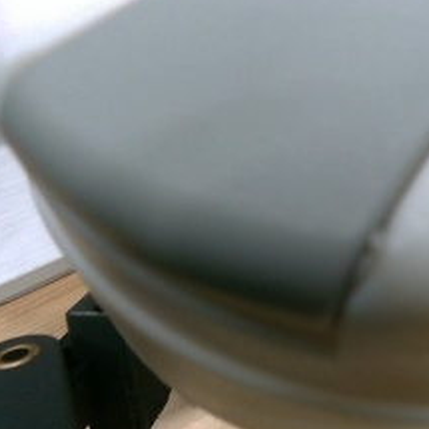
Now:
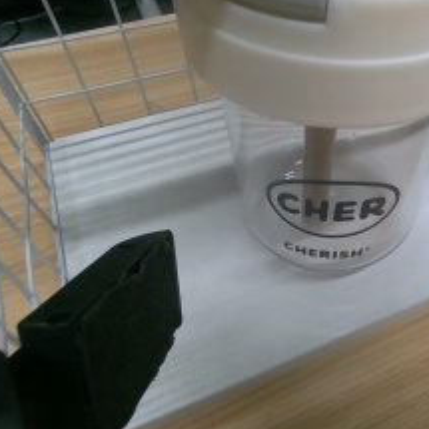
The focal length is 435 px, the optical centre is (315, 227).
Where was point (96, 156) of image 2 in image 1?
out of view
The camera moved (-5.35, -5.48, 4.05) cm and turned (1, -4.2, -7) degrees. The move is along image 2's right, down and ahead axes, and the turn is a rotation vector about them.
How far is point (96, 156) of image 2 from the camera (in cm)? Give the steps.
Match in image 1: out of view, so can't triangulate
Estimated depth ~ 21.0 cm
